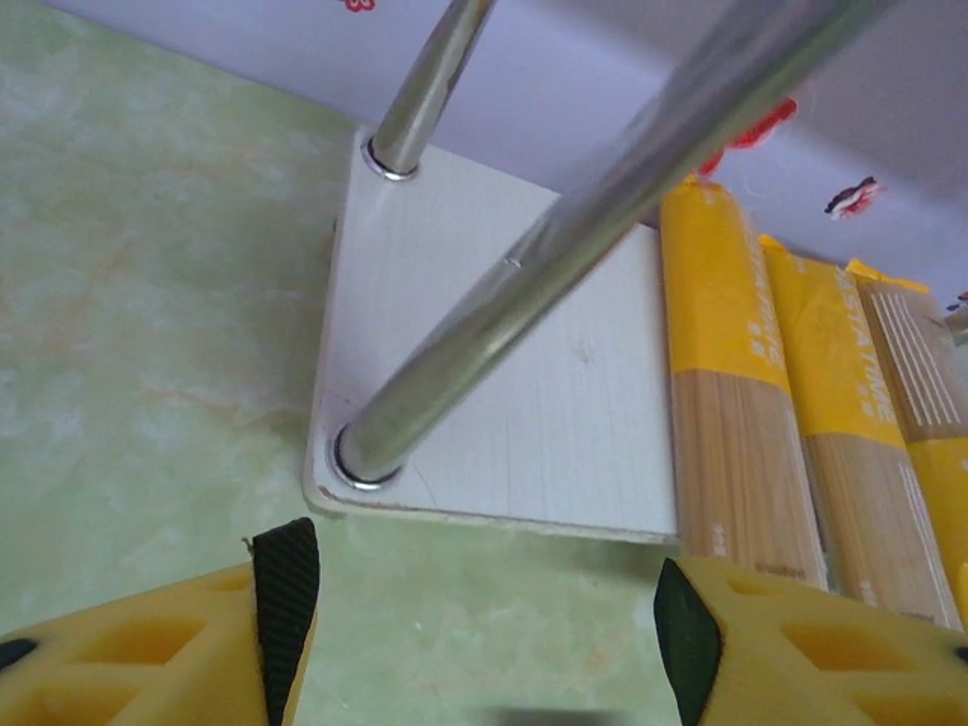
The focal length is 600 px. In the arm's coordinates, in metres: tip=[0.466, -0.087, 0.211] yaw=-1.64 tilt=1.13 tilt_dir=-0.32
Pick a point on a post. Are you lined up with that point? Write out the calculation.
Post: at (395, 150)
Where the gripper would land if it went straight down: (275, 653)
Offset right in the image ≈ 0.000 m
Offset up in the image ≈ 0.215 m
Image right, in the arm's axes = (cos(yaw), sin(yaw)) = (cos(-1.64), sin(-1.64)) = (-0.069, -0.998)
Image up, in the arm's axes = (-sin(yaw), cos(yaw)) = (0.998, -0.069)
Move = offset right × image right + offset up × image up = 0.000 × (-0.069, -0.998) + 0.215 × (0.998, -0.069) = (0.215, -0.015) m
Target = tip + move = (0.466, -0.087) + (0.215, -0.015) = (0.681, -0.102) m
Length of the move = √(0.215² + (-0.015)²) = 0.216 m
Lined up (within 0.02 m)? 0.216 ≥ 0.02, so no
